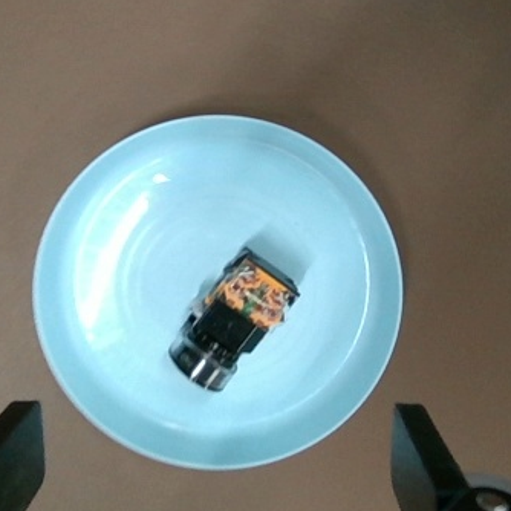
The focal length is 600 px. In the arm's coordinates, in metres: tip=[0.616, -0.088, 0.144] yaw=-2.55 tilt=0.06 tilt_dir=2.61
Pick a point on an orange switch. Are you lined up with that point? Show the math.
Orange switch: at (234, 322)
Spot straight below the gripper: (228, 306)
Offset right in the image ≈ 0.003 m
Offset up in the image ≈ -0.008 m
Image right, in the arm's axes = (cos(yaw), sin(yaw)) = (cos(-2.55), sin(-2.55)) = (-0.830, -0.558)
Image up, in the arm's axes = (-sin(yaw), cos(yaw)) = (0.558, -0.830)
Move = offset right × image right + offset up × image up = 0.003 × (-0.830, -0.558) + (-0.008) × (0.558, -0.830) = (-0.007, 0.005) m
Goal = tip + move = (0.616, -0.088) + (-0.007, 0.005) = (0.609, -0.083) m
Distance to move = √((-0.007)² + 0.005²) = 0.009 m
Lined up (within 0.02 m)? 0.009 < 0.02, so yes
